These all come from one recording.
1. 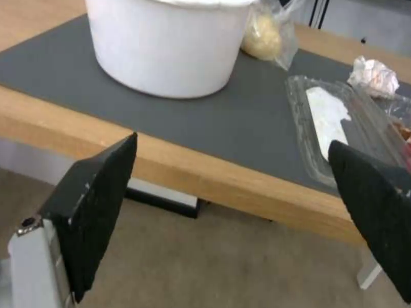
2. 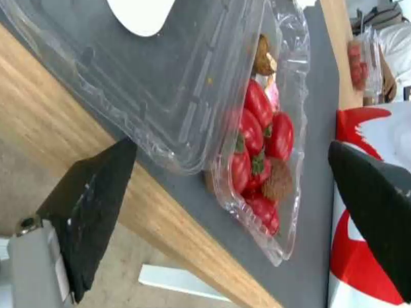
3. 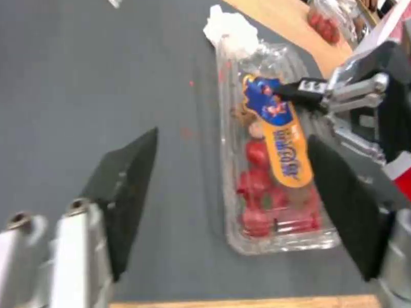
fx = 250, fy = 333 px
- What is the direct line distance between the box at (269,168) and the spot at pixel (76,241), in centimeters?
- 18.2 cm
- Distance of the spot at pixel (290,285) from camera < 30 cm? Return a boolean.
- true
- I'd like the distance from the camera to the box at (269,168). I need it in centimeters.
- 23.0 cm
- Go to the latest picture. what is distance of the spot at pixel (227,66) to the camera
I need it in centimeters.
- 33.6 cm
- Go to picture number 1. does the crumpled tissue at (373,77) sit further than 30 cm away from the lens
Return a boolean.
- true
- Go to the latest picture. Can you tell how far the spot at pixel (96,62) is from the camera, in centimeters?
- 24.3 cm
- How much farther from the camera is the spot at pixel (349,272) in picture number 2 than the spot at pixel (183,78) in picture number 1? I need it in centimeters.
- 4.2 cm
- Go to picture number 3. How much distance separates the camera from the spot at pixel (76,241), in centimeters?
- 7.6 cm
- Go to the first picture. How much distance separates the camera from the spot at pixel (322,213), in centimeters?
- 22.5 cm
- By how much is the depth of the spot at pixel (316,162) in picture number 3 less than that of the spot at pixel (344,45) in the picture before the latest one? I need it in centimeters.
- 47.0 cm
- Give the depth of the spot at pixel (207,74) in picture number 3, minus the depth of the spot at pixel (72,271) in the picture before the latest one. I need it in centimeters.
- 24.8 cm
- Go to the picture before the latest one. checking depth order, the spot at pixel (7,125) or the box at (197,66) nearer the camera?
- the spot at pixel (7,125)
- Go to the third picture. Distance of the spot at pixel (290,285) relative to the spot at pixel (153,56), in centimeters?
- 23.2 cm
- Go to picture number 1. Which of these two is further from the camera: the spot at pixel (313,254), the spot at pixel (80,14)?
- the spot at pixel (313,254)
